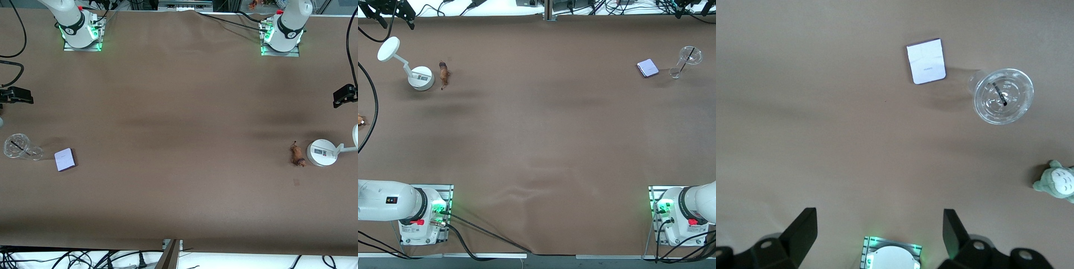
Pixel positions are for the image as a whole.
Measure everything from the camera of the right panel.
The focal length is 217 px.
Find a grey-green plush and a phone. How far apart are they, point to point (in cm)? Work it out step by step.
Grey-green plush: at (1057, 182), depth ≈ 51.9 cm
Phone: at (926, 60), depth ≈ 48.2 cm
Offset in the image plane ≈ 42.8 cm
Depth offset = 51.9 - 48.2 = 3.7 cm
Distance = √(offset in the image plane² + depth offset²) = √(42.8² + 3.7²) = 43.0 cm
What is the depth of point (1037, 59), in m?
0.475
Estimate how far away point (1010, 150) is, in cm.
56.4
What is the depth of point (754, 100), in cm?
55.8
